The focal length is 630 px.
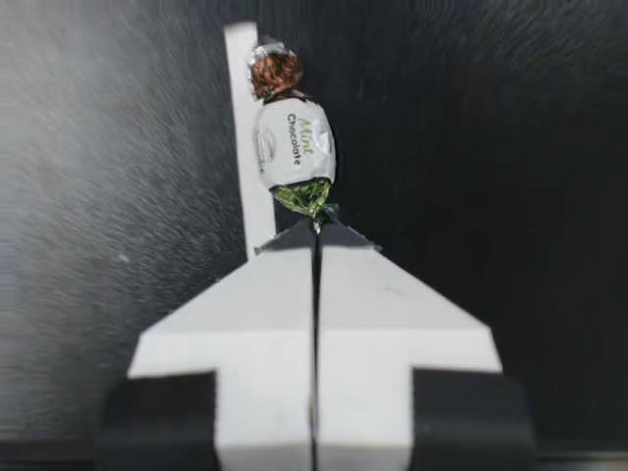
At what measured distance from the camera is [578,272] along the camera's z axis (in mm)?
196

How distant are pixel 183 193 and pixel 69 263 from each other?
42mm

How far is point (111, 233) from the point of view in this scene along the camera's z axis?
0.635 ft

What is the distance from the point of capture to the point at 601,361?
0.20m

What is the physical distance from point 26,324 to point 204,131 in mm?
84

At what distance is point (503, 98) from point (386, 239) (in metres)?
0.06

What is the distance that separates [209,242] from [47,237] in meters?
0.05

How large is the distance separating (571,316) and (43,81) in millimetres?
179

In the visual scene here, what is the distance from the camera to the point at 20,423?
204 millimetres

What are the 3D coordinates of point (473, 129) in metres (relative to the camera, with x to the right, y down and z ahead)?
(0.049, -0.035, 0.189)

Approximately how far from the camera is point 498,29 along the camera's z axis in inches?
7.21

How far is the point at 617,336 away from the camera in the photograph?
199 mm

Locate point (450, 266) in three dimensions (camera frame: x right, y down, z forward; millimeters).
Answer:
(44, 7, 197)

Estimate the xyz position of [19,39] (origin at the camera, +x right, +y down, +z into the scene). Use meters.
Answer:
(-0.087, -0.061, 0.186)

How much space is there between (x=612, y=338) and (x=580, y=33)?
0.311ft

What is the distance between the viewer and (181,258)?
19.4 centimetres

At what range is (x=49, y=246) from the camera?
195 millimetres

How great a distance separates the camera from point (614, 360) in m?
0.20
